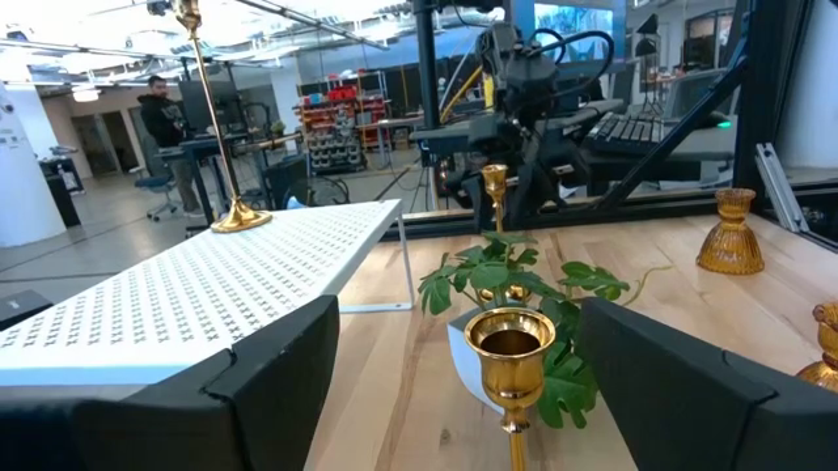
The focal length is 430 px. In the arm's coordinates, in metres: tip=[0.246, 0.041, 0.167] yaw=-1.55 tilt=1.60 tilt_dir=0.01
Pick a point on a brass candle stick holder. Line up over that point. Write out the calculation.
Brass candle stick holder: pixel (242, 217)
Going straight down, the gripper lands: below the image
Error right in the image ≈ -0.212 m
Error up in the image ≈ 0.343 m
Image right, in the arm's axes = (cos(yaw), sin(yaw)) = (cos(-1.55), sin(-1.55)) = (0.021, -1.000)
Image up, in the arm's axes = (-sin(yaw), cos(yaw)) = (1.000, 0.021)
Move = error right * image right + error up * image up = -0.212 * (0.021, -1.000) + 0.343 * (1.000, 0.021) = (0.339, 0.219) m
Target = tip + move = (0.246, 0.041) + (0.339, 0.219) = (0.585, 0.260) m
Length of the move = sqrt(0.339^2 + 0.219^2) = 0.404 m
Already lined up (within 0.02 m)? 0.404 >= 0.02, so no
